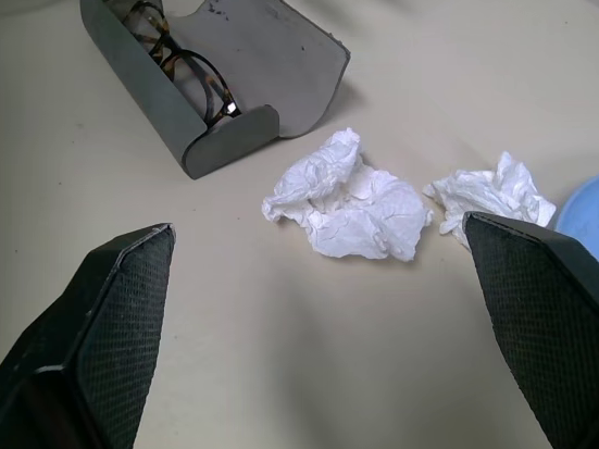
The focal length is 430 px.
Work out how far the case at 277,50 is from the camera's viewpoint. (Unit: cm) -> Around 28.4 centimeters.
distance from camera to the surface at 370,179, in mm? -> I'd estimate 216 millimeters.
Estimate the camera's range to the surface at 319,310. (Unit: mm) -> It's about 189 millimeters away.
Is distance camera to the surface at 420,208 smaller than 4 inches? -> No.
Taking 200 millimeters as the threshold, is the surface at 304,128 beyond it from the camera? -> Yes.
